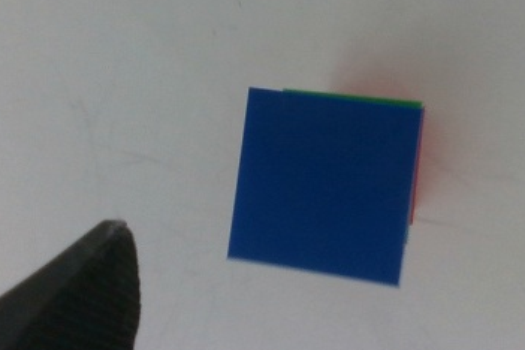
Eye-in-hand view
Is the fingertip distance to the blue cube near [322, 183] shorter than 10 cm? Yes or no?
Answer:
Yes
